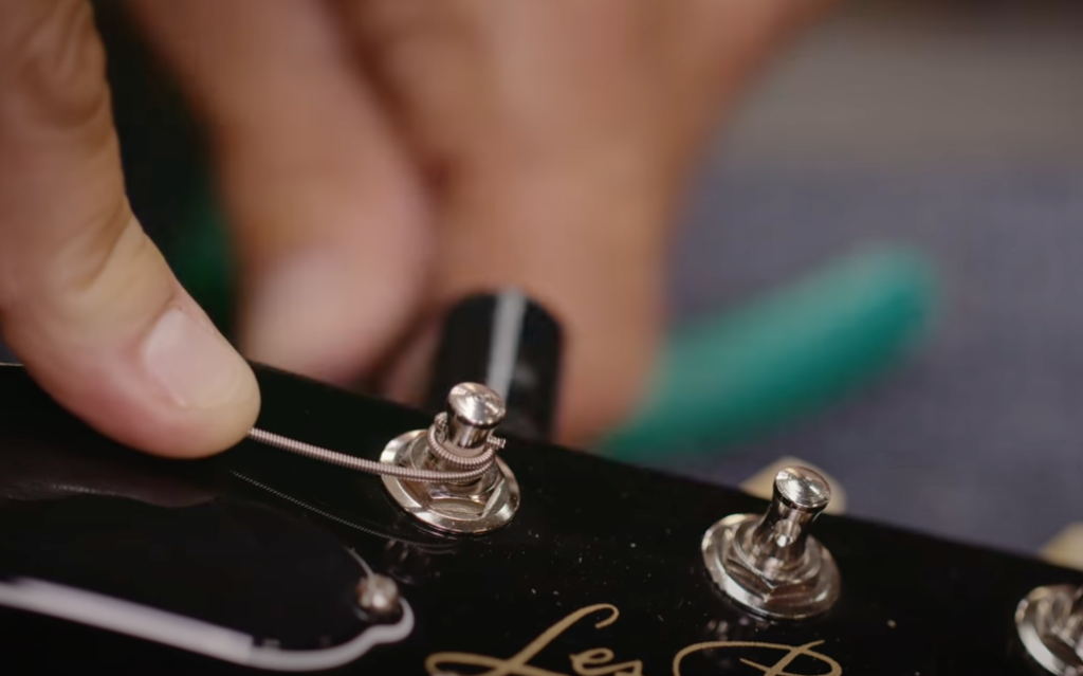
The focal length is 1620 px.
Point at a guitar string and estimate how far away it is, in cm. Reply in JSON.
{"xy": [396, 470], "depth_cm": 16.3}
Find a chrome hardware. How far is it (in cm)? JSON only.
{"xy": [776, 551], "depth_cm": 17.3}
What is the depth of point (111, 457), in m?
0.158
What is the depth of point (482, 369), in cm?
20.2
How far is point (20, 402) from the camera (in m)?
0.161
